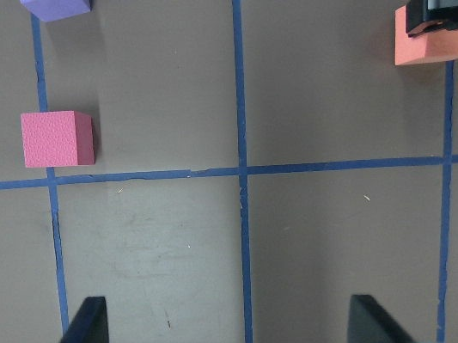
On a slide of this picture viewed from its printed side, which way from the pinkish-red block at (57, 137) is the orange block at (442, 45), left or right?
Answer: right
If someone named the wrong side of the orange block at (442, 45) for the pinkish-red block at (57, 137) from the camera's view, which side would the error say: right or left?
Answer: right
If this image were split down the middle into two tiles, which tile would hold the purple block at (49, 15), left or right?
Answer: left
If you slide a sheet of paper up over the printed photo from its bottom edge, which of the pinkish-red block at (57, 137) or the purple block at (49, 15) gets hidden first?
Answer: the pinkish-red block
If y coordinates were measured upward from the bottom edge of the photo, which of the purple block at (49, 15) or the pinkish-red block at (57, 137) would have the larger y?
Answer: the purple block
